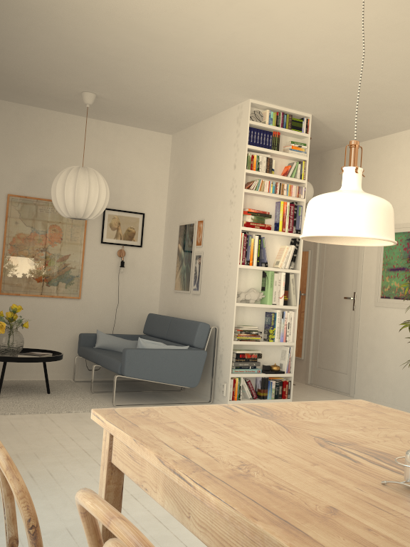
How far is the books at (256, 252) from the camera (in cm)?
607.4
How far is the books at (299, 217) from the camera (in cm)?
633.9
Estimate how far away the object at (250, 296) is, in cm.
603.4
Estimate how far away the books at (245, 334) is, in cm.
601.9
